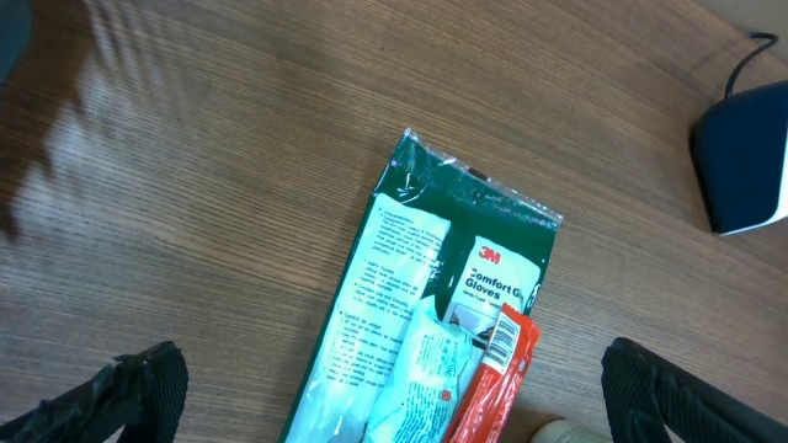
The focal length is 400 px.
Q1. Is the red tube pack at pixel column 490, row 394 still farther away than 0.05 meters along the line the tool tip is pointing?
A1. Yes.

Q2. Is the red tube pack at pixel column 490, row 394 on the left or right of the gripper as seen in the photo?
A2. Right.

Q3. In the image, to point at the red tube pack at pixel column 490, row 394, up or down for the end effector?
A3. Down.

